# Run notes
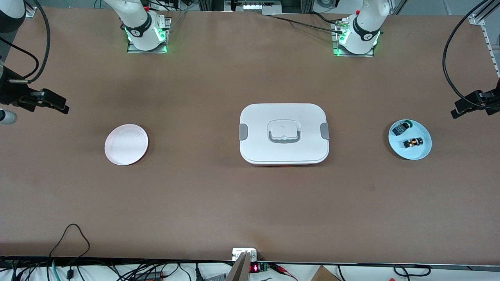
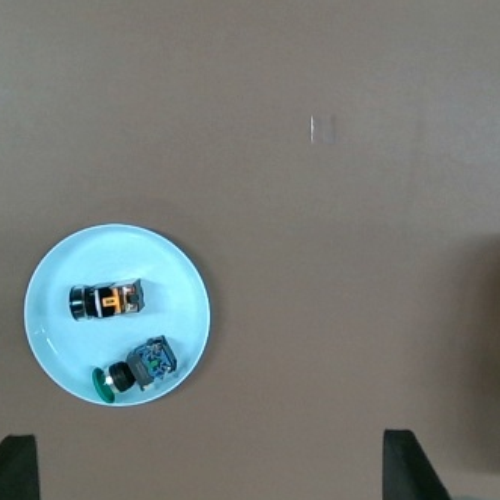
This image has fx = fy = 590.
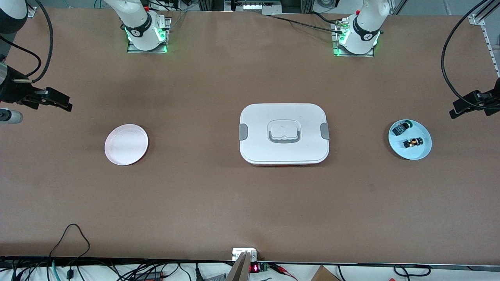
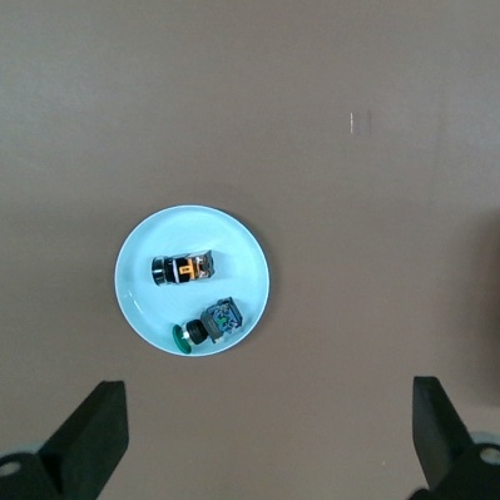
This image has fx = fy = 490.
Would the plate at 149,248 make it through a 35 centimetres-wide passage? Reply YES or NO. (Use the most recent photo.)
YES
